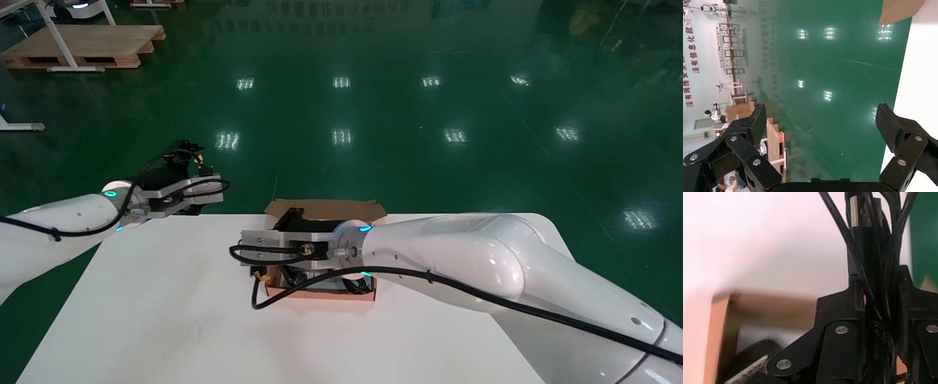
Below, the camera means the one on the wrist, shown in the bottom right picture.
The spot at pixel column 866, row 291 vs the spot at pixel column 802, row 198, which is nearer the lens?
a) the spot at pixel column 802, row 198
b) the spot at pixel column 866, row 291
-> b)
Given the spot at pixel column 801, row 264 and the spot at pixel column 794, row 362, return the one closer to the camera.
a) the spot at pixel column 794, row 362
b) the spot at pixel column 801, row 264
-> a)
Could you check which is nearer to the camera, the spot at pixel column 922, row 298 or the spot at pixel column 686, row 326?
a) the spot at pixel column 922, row 298
b) the spot at pixel column 686, row 326
-> a)
How far is the spot at pixel column 786, row 252 from me, looking through this camera?
a) 19.6 centimetres
b) 39.1 centimetres
-> b)
Give me the direct distance from the spot at pixel column 786, row 252 to the spot at pixel column 802, row 198.
a) 6.1 centimetres
b) 4.3 centimetres
-> a)
Distance of the spot at pixel column 686, row 326 relative to the spot at pixel column 922, row 298?
a) 15.0 centimetres
b) 24.4 centimetres
-> b)
